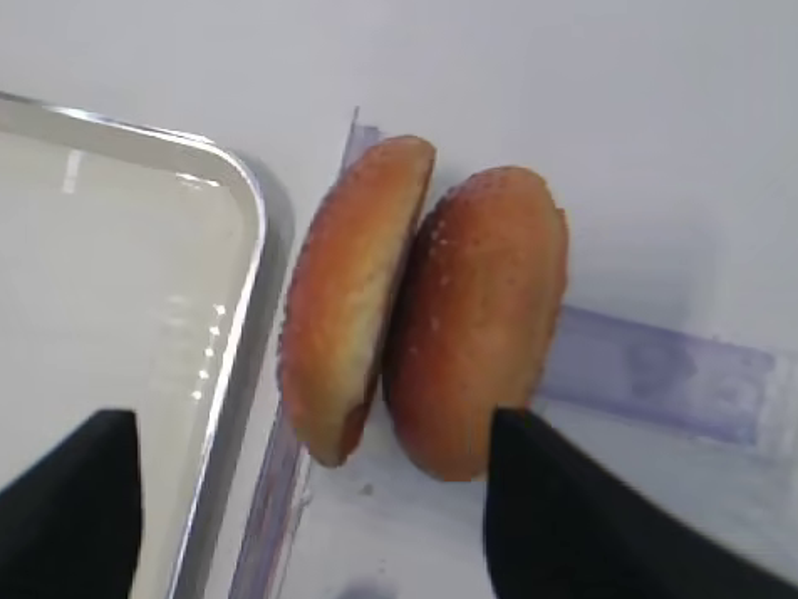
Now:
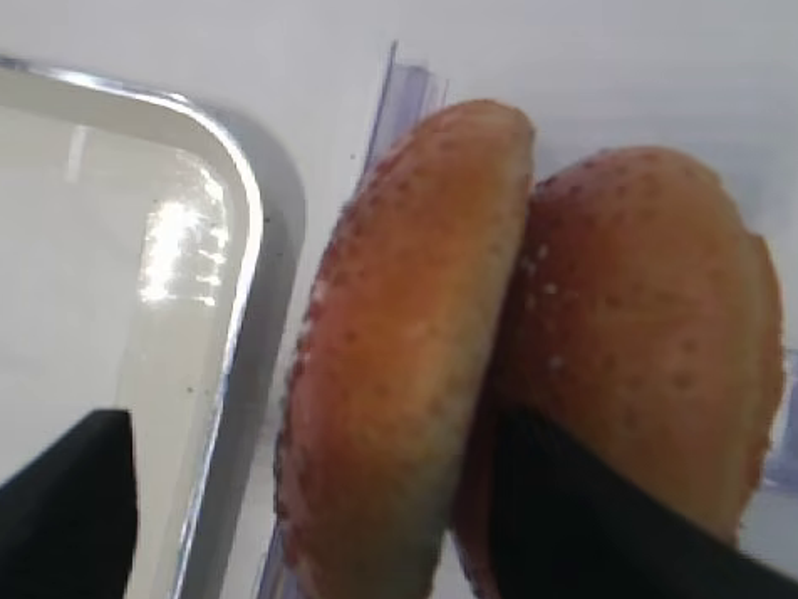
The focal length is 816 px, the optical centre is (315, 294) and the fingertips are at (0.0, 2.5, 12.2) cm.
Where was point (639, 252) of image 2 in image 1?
[492, 216]
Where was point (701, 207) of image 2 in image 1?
[529, 193]
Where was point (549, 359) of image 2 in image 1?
[441, 278]
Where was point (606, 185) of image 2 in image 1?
[478, 184]
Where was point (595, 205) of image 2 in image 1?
[471, 195]
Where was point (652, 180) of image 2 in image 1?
[505, 179]
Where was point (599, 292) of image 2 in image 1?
[468, 239]
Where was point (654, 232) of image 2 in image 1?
[500, 205]
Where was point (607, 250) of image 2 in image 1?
[475, 217]
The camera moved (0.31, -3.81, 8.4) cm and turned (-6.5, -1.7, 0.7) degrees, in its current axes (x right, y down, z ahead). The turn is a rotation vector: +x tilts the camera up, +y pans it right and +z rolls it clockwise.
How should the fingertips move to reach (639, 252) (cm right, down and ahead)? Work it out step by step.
Same point in image 1: (492, 216)
Lens distortion: small
Corrected for the turn = (492, 216) rotated by (6.5, 1.7, -0.7) degrees = (519, 118)
Shift in y = 118 - 252 = -134 px
Pixels from centre = 118 - 294 = -176 px
Depth = (focal length * move down - pixels from centre * move ahead) / shift = (816 * (-3.81) - (-176) * 8.4) / (-134) = (-3108.96 - (-1478.4)) / (-134) = -1630.56 / (-134) = 12.2 cm
Right of the camera = (x - centre x) * depth / focal length = (639 - 315) * 12.2 / 816 = 4.8 cm
Down from the camera = (y - centre y) * depth / focal length = (252 - 294) * 12.2 / 816 = -0.6 cm
Offset = (right, down, depth) - fingertips = (4.8, -0.6, 12.2) - (0.0, 2.5, 12.2) = (4.8, -3.1, 0.0) cm
Between the fingers? no
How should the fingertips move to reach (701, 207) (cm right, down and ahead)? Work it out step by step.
Same point in image 1: (529, 193)
Lens distortion: small
Corrected for the turn = (529, 193) rotated by (6.5, 1.7, -0.7) degrees = (558, 93)
Shift in x = 558 - 701 = -143 px
Pixels from centre = 558 - 315 = 243 px
Depth = (focal length * move right - pixels from centre * move ahead) / shift = (816 * 0.31 - 243 * 8.4) / (-143) = (252.96 - 2041.2) / (-143) = -1788.24 / (-143) = 12.5 cm
Right of the camera = (x - centre x) * depth / focal length = (701 - 315) * 12.5 / 816 = 5.9 cm
Down from the camera = (y - centre y) * depth / focal length = (207 - 294) * 12.5 / 816 = -1.3 cm
Offset = (right, down, depth) - fingertips = (5.9, -1.3, 12.5) - (0.0, 2.5, 12.2) = (5.9, -3.8, 0.3) cm
Between the fingers? no
